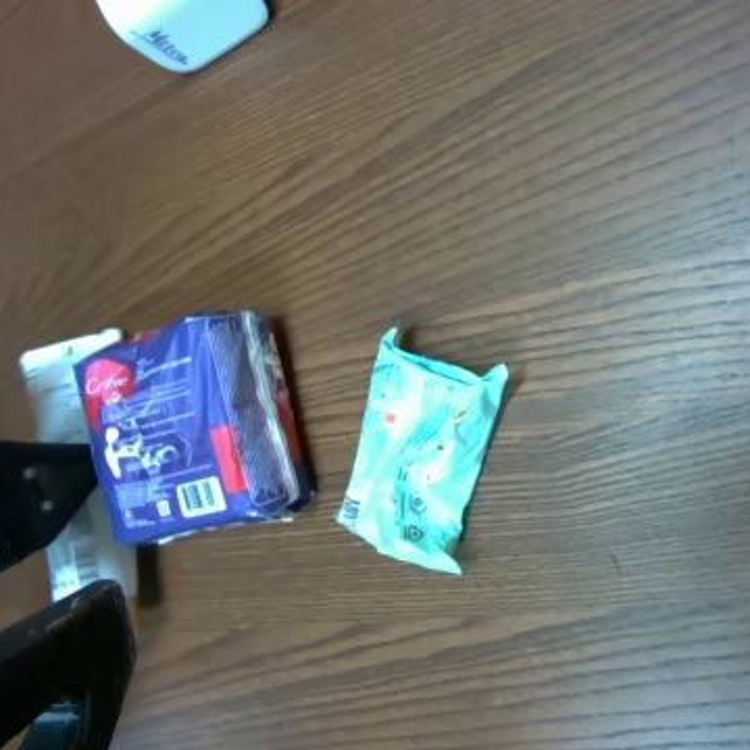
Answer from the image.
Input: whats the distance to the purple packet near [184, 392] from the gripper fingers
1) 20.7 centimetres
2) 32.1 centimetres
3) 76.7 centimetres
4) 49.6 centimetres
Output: 2
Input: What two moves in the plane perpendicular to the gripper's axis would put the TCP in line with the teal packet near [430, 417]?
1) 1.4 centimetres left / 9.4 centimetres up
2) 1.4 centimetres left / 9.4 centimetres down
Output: 2
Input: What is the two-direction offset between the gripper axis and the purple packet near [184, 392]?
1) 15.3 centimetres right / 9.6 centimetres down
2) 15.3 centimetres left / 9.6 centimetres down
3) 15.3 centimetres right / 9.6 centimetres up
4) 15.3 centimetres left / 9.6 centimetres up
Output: 2
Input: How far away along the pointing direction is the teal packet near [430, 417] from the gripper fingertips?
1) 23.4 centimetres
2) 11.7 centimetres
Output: 1
